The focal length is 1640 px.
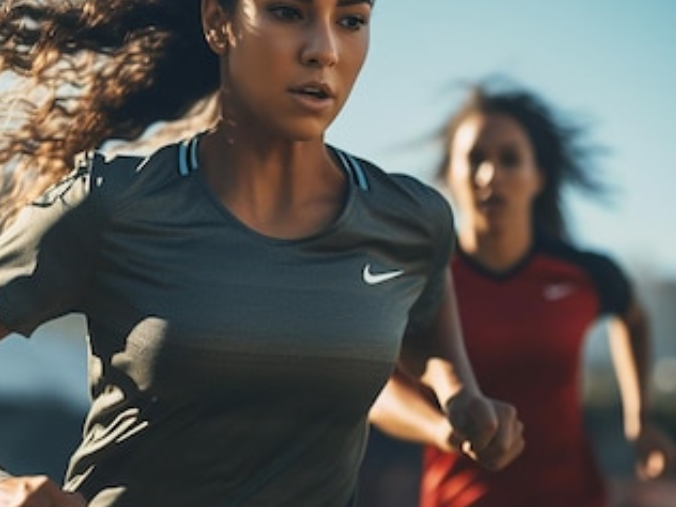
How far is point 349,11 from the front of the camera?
3207 millimetres

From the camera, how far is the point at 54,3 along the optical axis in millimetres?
3809

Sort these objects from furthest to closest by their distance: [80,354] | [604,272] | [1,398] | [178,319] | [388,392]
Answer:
1. [80,354]
2. [1,398]
3. [604,272]
4. [388,392]
5. [178,319]

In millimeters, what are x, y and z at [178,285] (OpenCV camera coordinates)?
(-297, 60, 3045)

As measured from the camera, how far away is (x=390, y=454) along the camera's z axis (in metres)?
38.8

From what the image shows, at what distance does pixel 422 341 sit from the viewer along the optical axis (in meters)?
3.66

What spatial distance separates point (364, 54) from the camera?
3237 millimetres

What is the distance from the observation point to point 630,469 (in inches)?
1528

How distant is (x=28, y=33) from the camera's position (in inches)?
150

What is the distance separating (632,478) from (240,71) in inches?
1403

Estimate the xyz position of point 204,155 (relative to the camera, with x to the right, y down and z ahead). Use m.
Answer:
(-0.27, -0.20, 3.31)

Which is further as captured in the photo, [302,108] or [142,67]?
[142,67]

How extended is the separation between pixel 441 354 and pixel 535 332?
2.18 m

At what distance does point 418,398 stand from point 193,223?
1198mm

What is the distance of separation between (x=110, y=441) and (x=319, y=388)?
0.43 metres

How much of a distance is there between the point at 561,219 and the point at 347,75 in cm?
363

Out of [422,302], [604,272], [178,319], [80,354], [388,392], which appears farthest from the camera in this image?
[80,354]

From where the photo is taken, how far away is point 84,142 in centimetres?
382

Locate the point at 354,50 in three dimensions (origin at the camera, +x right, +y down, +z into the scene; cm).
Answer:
(3, -40, 320)

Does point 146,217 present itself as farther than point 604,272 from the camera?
No

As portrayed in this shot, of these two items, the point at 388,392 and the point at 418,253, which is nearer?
the point at 418,253

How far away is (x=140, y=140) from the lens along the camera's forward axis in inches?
154

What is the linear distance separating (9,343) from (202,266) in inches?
1344
